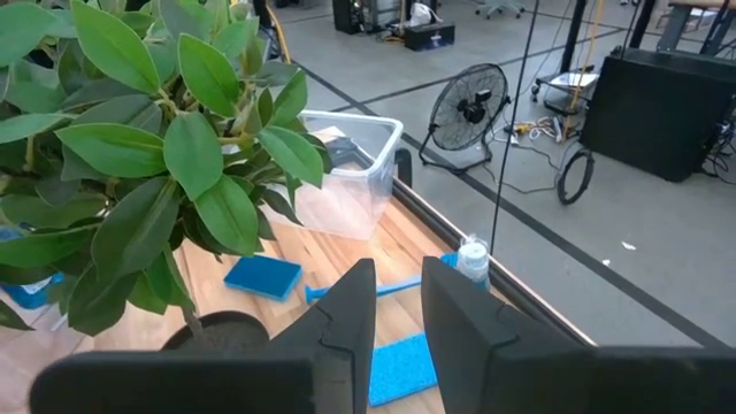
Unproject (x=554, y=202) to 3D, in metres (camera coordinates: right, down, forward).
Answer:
(1.011, -0.032, 1.971)

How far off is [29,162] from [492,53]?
430.3cm

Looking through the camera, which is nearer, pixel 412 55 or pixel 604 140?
pixel 604 140

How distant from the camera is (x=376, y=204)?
61.5 centimetres

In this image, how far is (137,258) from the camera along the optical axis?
0.15 metres

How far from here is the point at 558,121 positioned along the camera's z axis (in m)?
2.56

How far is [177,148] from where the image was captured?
156mm

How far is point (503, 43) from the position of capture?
13.498 ft

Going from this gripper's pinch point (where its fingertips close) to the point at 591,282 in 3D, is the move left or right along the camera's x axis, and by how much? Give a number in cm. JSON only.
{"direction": "right", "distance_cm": 94.8}

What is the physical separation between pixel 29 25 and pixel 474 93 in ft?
7.02

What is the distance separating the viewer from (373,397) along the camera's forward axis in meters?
0.42

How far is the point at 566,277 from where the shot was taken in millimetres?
1586

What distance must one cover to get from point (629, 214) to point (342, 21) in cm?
420.6

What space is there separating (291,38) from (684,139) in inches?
172.56

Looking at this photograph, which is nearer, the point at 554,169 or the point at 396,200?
the point at 396,200

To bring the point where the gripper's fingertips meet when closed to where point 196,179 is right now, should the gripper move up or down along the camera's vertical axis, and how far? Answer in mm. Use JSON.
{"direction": "up", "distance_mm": 31}

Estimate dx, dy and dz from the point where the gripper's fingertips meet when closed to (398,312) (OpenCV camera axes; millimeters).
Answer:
(36, 125, 409)

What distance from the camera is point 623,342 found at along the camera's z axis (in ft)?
4.41

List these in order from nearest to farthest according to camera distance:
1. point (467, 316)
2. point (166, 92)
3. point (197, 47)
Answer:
1. point (467, 316)
2. point (197, 47)
3. point (166, 92)

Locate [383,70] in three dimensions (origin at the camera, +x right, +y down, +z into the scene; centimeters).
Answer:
(18.4, -137.0, 368.0)

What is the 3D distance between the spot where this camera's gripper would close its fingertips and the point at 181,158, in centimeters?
10.7

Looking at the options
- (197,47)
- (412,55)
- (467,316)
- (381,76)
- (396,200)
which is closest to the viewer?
(467,316)

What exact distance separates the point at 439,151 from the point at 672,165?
49.76 inches

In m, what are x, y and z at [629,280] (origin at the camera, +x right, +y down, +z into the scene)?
(1.116, 0.299, 1.554)

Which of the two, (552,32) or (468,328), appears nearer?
(468,328)

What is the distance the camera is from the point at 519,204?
1.99 metres

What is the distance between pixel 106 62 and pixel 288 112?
0.281 ft
